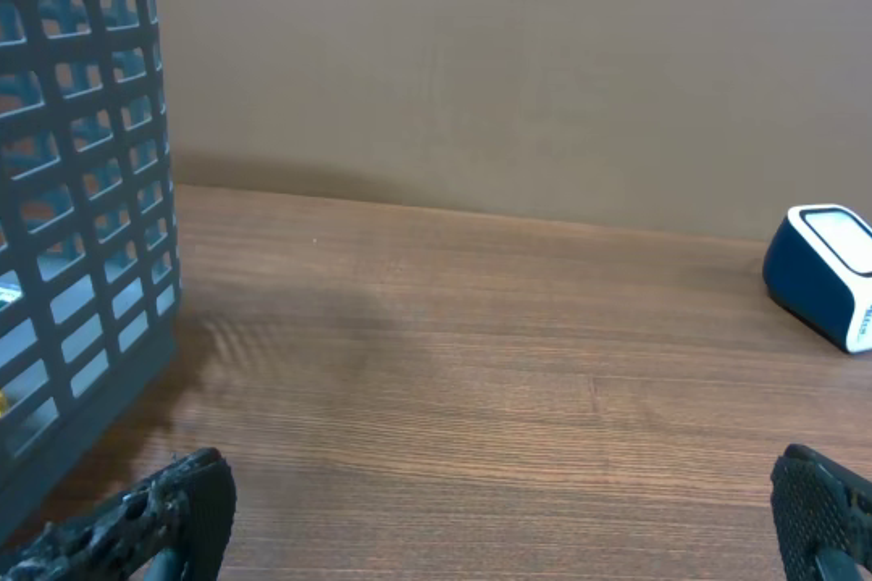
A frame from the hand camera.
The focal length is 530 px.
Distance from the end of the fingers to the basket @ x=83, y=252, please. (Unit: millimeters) 255
